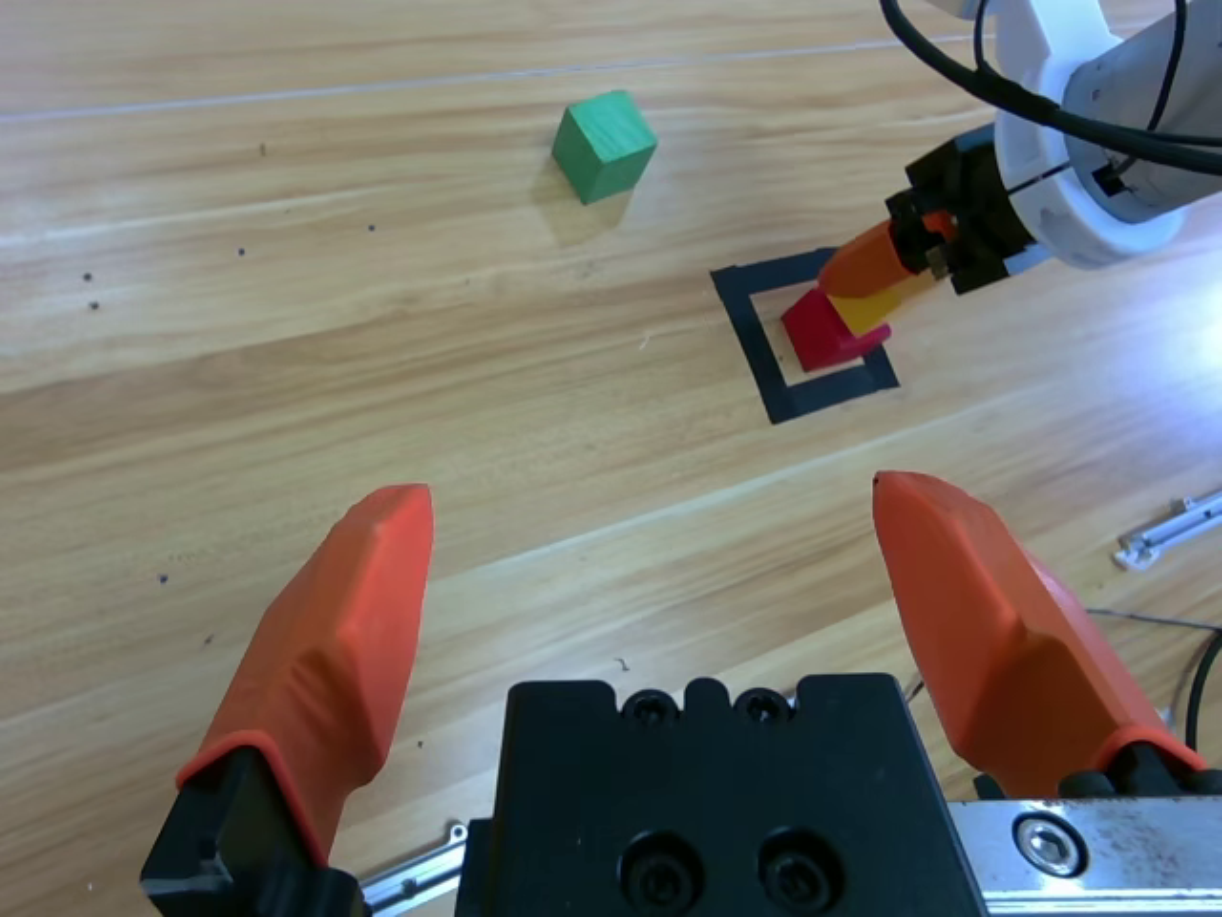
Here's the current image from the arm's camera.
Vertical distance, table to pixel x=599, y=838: 0.308 m.
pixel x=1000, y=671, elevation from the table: 0.294 m.
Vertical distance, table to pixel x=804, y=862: 0.313 m.
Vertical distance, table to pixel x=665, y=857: 0.308 m.
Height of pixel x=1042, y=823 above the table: 0.314 m.
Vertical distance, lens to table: 0.376 m.
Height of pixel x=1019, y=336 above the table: 0.000 m.
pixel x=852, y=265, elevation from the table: 0.081 m.
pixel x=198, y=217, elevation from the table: 0.000 m.
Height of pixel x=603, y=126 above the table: 0.041 m.
